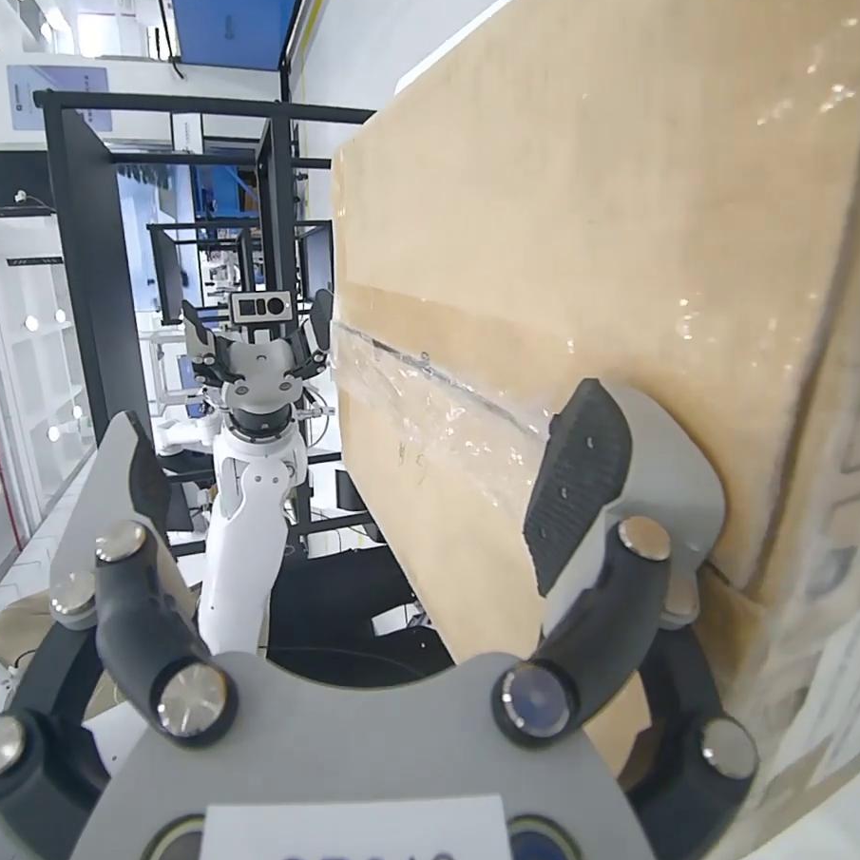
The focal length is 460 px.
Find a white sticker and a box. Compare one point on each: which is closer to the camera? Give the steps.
White sticker: at (427, 831), depth ≈ 4.4 cm
Box: at (715, 169), depth ≈ 7.1 cm
Comparison: 4.4 < 7.1
Closer to the camera: white sticker
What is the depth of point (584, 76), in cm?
9.6
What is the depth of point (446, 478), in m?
0.197
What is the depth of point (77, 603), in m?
0.069
